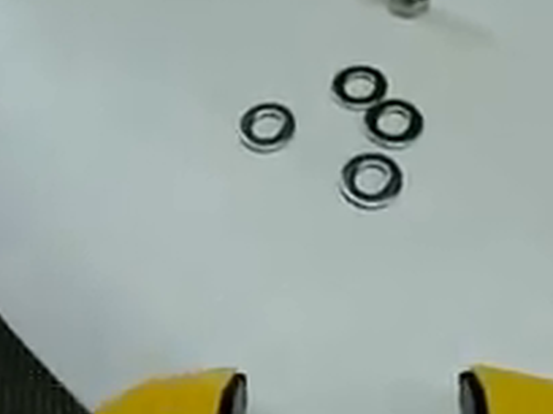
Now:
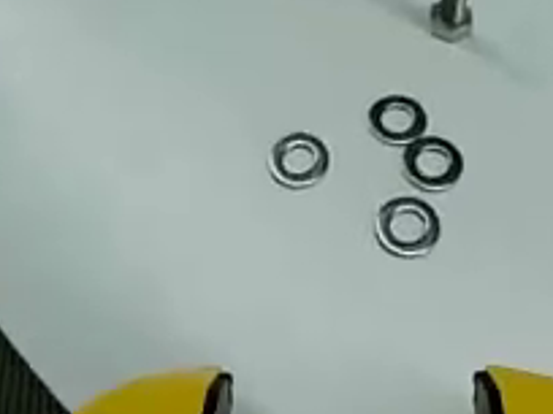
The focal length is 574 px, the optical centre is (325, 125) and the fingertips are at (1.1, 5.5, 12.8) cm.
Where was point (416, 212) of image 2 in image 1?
[379, 166]
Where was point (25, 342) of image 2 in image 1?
[14, 323]
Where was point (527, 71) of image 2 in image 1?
[487, 40]
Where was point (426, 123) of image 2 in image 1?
[387, 88]
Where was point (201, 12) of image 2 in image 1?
[175, 5]
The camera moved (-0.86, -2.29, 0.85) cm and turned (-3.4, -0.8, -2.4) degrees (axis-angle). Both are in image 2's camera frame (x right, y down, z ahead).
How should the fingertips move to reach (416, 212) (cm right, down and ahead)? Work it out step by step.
Match in image 1: (379, 166)
Lens distortion: small
Without the rotation = (379, 166) rotated by (3.4, 0.8, 2.4) degrees = (386, 134)
Disparity in y = 134 - 212 = -78 px
Pixels from centre = 134 - 125 = 9 px
Depth = (focal length * move down - pixels from centre * move ahead) / disparity = (574 * (-2.29) - 9 * 0.85) / (-78) = (-1314.46 - 7.65) / (-78) = -1322.11 / (-78) = 17.0 cm
Right of the camera = (x - centre x) * depth / focal length = (416 - 325) * 17.0 / 574 = 2.7 cm
Down from the camera = (y - centre y) * depth / focal length = (212 - 125) * 17.0 / 574 = 2.6 cm
Offset = (right, down, depth) - fingertips = (2.7, 2.6, 17.0) - (1.1, 5.5, 12.8) = (1.6, -2.9, 4.2) cm
If I closed now, would that point be between the fingertips? no
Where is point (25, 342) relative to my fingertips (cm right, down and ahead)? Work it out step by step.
Match in image 1: (14, 323)
Lens distortion: too large to triangulate
Depth: about 15.5 cm
Right of the camera: about -9.5 cm
Down from the camera: about 6.9 cm
Offset = (right, down, depth) - fingertips = (-9.5, 6.9, 15.5) - (1.1, 5.5, 12.8) = (-10.6, 1.4, 2.7) cm
If I closed now, would that point be between the fingertips? no
